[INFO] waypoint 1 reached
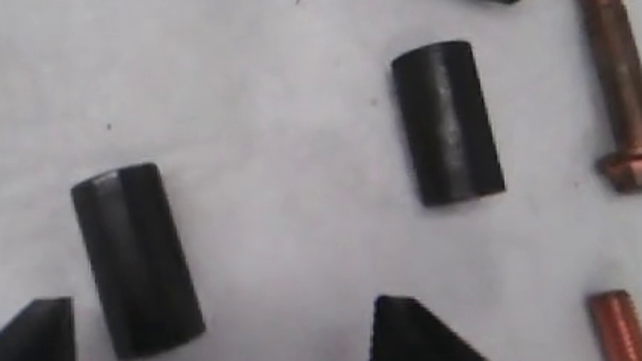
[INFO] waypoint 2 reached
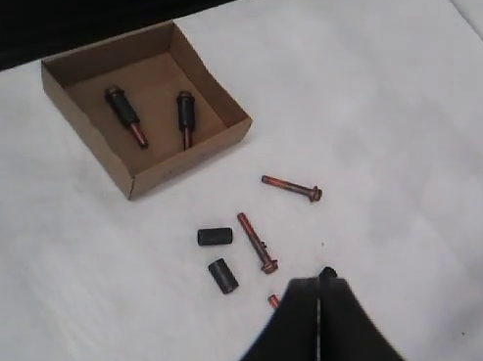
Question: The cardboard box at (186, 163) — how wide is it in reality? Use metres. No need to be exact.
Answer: 0.15

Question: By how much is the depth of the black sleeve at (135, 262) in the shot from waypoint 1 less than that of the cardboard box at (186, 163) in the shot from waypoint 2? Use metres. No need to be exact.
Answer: 0.36

